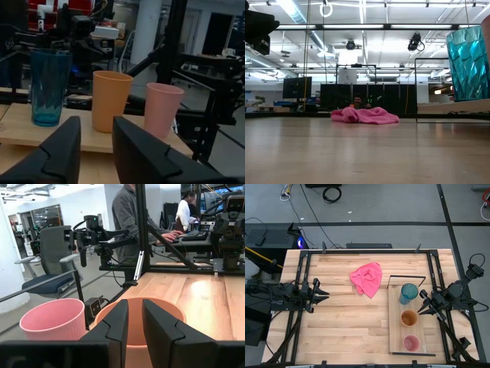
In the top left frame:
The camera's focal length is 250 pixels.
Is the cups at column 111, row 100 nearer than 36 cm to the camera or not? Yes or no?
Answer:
No.
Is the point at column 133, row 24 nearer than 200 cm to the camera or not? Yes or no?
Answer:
No.
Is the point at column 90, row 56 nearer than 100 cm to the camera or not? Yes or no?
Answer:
Yes.
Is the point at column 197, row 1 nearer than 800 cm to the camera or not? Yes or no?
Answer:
Yes.
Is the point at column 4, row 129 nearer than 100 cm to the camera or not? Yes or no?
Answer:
Yes.
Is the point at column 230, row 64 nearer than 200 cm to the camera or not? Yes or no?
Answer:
Yes.
